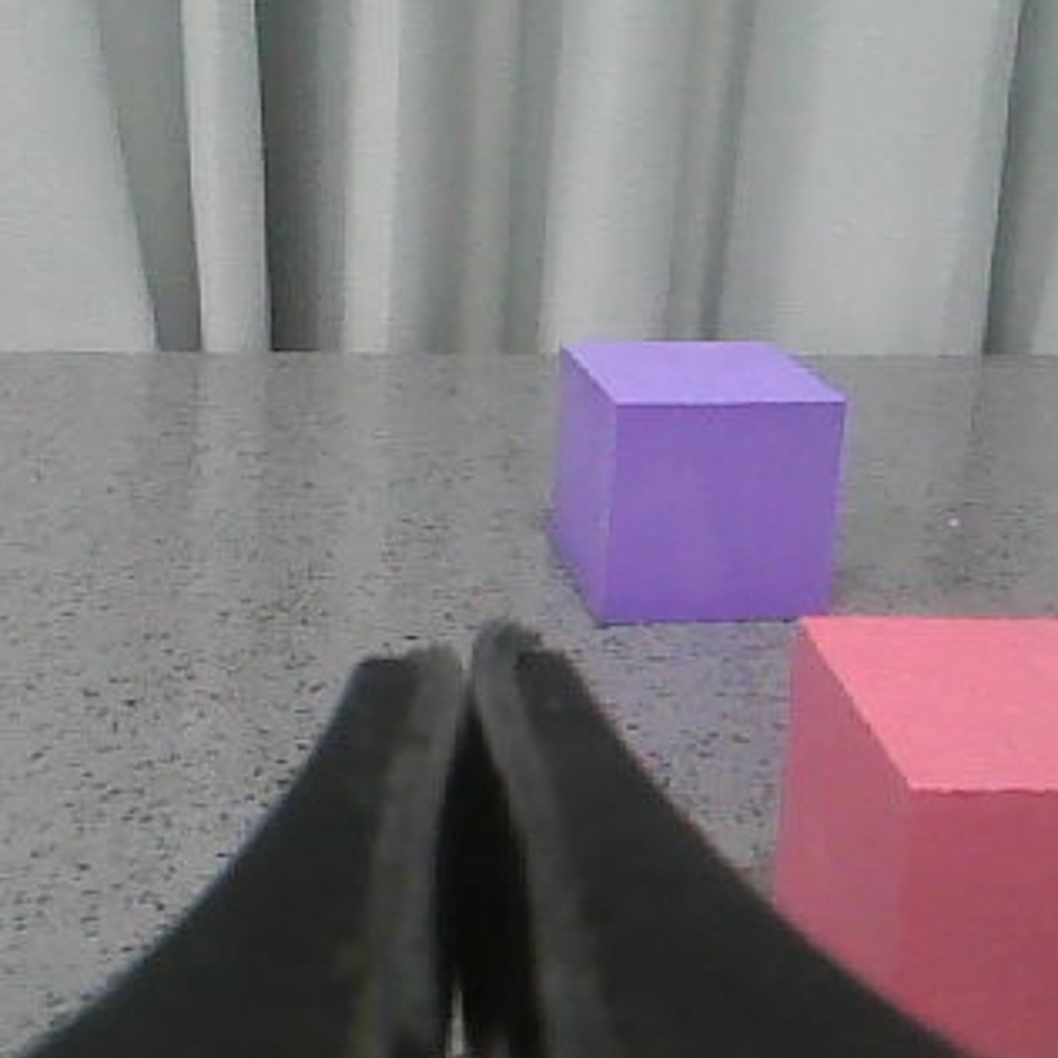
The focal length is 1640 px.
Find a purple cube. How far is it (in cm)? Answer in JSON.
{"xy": [698, 490], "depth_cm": 41.3}
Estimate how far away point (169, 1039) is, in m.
0.069
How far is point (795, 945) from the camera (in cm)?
7.8
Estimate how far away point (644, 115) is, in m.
0.661
